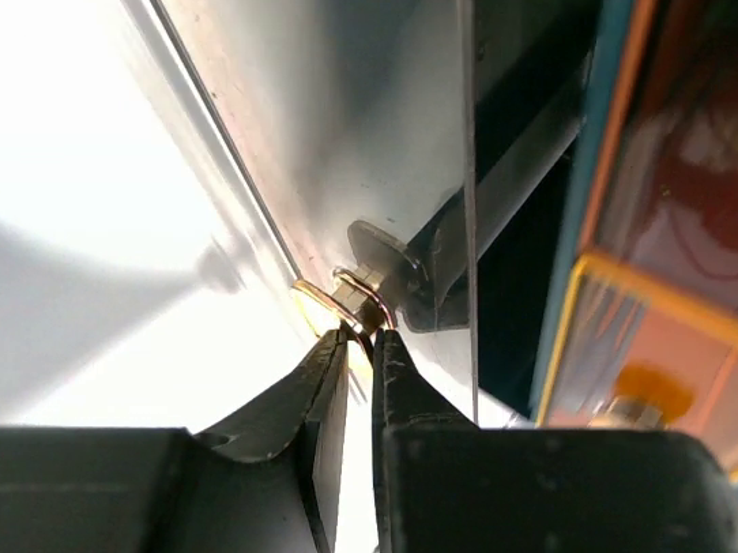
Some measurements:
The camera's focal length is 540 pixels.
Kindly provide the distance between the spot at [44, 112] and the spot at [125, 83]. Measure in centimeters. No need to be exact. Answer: About 2 centimeters.
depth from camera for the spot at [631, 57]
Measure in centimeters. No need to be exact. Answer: Its depth is about 9 centimeters.
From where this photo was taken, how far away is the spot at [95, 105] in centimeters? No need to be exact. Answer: I'd say 11 centimeters.
